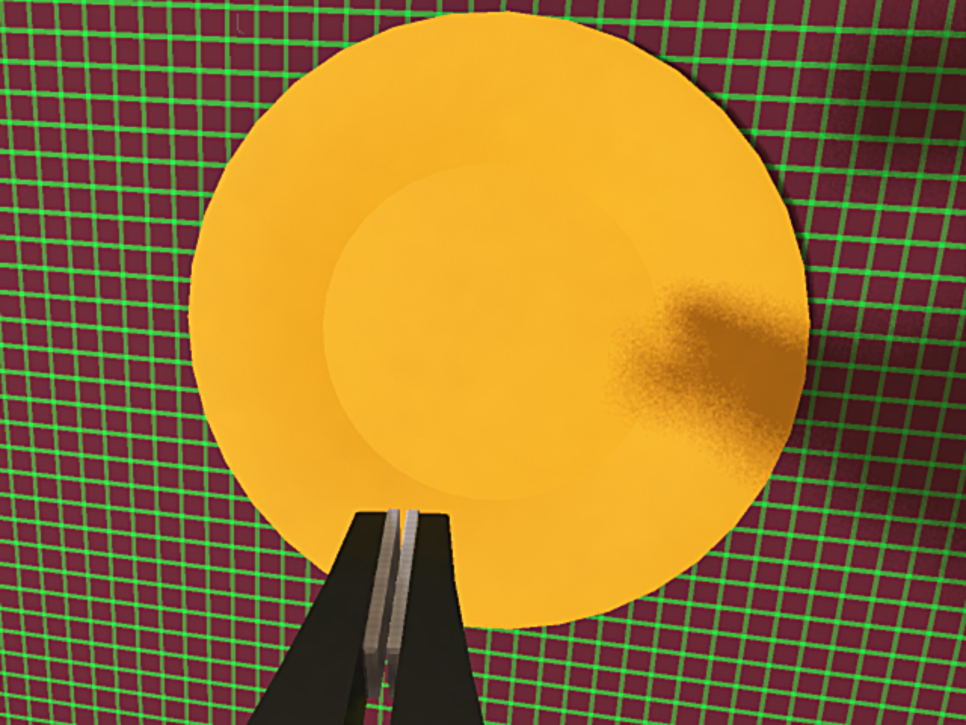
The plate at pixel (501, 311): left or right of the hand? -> right
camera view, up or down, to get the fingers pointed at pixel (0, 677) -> down
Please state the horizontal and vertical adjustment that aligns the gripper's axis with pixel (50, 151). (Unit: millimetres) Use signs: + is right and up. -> (-154, 7)
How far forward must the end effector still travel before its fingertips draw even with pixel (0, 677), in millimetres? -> 142
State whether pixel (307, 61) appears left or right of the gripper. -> left
